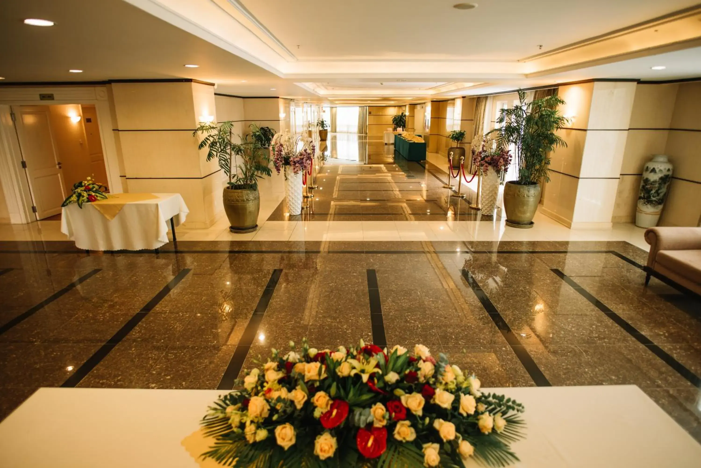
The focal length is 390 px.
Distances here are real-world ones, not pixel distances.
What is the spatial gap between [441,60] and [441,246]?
3.57 meters

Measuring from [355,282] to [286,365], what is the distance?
343cm

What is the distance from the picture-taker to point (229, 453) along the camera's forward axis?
135cm

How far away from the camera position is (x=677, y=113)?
700 cm

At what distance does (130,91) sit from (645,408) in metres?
7.65

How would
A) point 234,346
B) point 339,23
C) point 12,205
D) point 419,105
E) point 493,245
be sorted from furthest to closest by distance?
point 419,105, point 12,205, point 493,245, point 339,23, point 234,346

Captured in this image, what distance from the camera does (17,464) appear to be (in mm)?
1424

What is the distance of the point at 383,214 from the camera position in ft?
27.2

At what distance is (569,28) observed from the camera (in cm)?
446

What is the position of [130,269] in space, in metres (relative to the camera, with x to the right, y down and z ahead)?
(-3.06, 0.49, 5.43)

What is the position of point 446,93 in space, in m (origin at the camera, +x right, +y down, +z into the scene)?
(3.01, -4.43, 12.28)

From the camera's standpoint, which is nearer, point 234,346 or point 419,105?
point 234,346

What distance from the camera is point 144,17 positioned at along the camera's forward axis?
257cm

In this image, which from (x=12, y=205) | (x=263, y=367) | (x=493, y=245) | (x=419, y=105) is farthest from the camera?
(x=419, y=105)

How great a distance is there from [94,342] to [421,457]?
11.9 ft

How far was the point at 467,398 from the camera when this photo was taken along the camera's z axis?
134 cm

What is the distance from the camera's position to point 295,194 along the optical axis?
813 cm

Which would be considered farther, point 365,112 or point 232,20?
point 365,112

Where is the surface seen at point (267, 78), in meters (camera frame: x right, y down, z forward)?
(-1.45, -2.72, 6.84)

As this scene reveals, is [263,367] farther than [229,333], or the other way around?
[229,333]

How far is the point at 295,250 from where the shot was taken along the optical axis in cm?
614

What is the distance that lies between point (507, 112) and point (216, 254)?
5652 millimetres

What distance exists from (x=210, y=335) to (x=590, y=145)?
688cm
